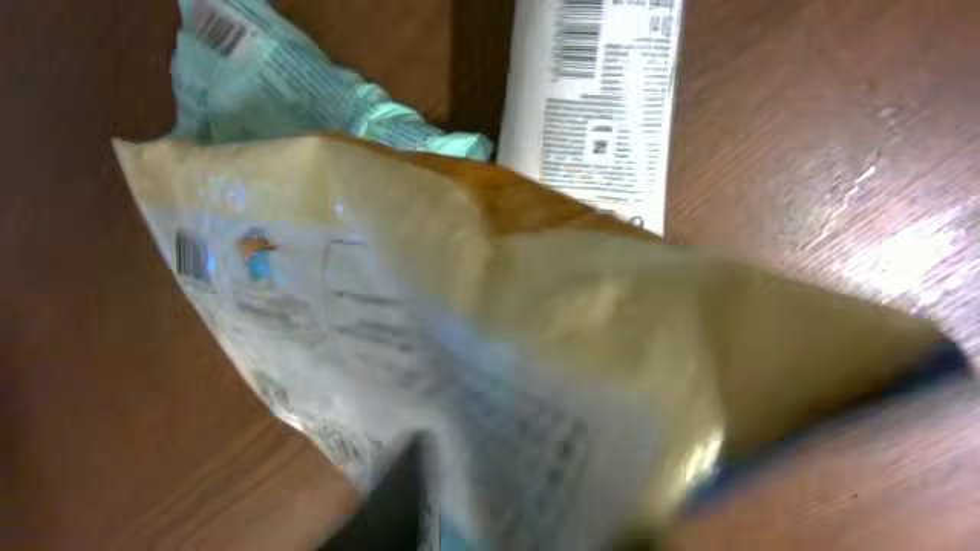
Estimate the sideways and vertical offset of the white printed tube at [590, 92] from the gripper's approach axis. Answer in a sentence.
Move the gripper 1.2 inches to the right and 2.3 inches up.
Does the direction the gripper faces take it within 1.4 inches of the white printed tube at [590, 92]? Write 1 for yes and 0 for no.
0
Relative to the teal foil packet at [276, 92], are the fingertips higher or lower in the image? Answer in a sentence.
The fingertips are lower in the image.
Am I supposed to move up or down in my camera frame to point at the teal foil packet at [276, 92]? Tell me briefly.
Should be up.
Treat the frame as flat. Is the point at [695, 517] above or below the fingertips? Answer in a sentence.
In the frame, the point at [695, 517] is below the fingertips.
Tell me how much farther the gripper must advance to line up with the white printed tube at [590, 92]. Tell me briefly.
Approx. 3.4 inches.
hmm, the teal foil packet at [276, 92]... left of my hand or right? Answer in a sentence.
Pretty sure it's left.
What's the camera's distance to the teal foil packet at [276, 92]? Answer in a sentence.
That's 7.1 inches.
